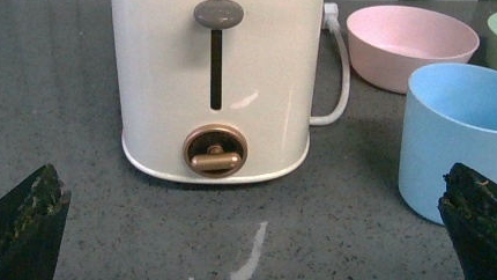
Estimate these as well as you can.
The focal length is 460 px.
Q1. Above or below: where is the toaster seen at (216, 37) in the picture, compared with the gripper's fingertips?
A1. Above.

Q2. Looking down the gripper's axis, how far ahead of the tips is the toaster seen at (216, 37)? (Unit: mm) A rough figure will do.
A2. 135 mm.

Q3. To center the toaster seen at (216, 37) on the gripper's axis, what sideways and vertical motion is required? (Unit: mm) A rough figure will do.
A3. Left by 2 mm, then down by 32 mm.

